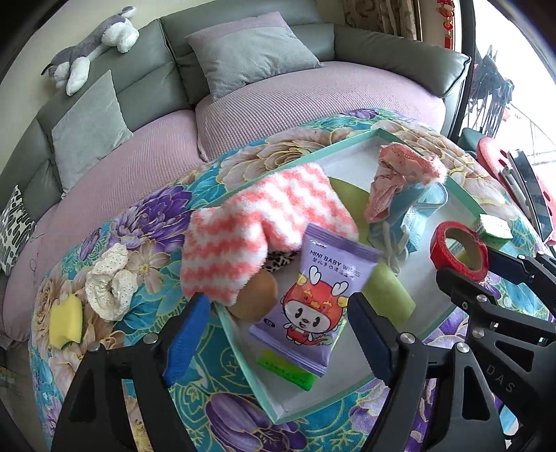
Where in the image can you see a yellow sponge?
(66, 323)

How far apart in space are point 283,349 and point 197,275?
9.1 cm

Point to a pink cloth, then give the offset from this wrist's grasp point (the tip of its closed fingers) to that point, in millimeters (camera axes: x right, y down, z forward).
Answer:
[400, 174], offset (110, -93, 31)

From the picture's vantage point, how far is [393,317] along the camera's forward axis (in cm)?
15.0

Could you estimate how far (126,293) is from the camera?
208 millimetres

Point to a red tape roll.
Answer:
(459, 247)

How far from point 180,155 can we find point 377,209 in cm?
42.2

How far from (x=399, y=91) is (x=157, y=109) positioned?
0.858m

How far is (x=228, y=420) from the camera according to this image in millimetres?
138

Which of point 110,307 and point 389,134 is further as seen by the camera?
point 389,134

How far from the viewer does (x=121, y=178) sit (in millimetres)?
403

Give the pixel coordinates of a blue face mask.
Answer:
(414, 212)

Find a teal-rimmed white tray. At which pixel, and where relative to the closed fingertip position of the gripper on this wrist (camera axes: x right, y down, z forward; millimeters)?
(348, 143), offset (96, -164, 124)

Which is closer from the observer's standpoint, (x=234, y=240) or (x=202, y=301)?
(x=202, y=301)

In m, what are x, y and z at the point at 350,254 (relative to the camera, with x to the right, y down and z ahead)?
(0.056, 0.012, 0.156)

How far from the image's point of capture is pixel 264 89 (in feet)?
1.626

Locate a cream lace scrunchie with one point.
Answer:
[111, 285]

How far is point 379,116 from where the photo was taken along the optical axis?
1.073 ft

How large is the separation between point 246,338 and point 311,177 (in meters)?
0.150

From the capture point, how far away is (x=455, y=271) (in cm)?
10.6

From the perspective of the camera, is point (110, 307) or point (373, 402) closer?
point (373, 402)

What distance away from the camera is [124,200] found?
1.172 feet

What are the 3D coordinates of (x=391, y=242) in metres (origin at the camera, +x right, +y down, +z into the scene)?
(0.104, 0.003, 0.176)
